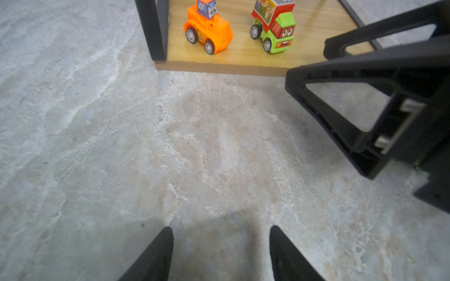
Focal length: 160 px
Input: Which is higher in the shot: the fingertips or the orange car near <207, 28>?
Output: The orange car near <207, 28> is higher in the shot.
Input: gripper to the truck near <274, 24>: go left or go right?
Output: Right, no doubt.
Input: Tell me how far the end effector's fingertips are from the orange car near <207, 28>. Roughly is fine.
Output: About 6 in straight-line.
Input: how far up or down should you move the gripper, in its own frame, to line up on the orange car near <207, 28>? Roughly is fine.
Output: Move the gripper 4 in up.
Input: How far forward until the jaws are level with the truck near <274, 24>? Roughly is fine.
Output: Approx. 5 in.
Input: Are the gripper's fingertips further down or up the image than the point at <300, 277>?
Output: The gripper's fingertips are further up in the image.
